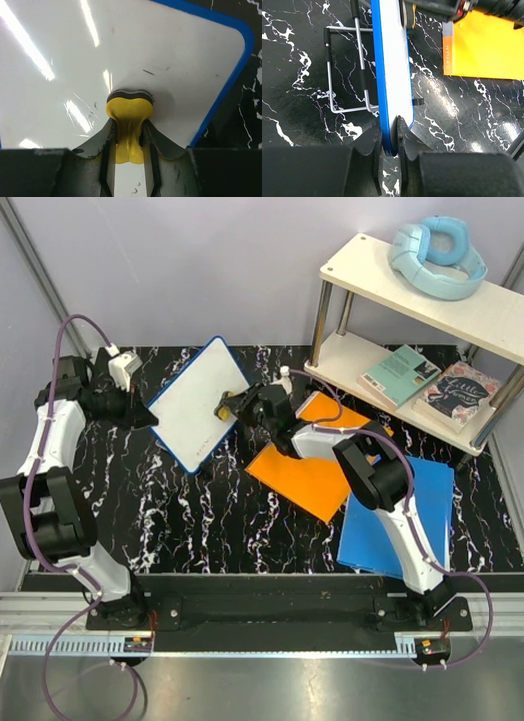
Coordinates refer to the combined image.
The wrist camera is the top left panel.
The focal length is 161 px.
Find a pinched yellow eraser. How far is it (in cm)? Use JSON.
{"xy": [129, 110], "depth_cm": 12.2}
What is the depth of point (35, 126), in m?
0.171
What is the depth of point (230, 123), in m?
0.147
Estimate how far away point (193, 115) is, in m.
0.151
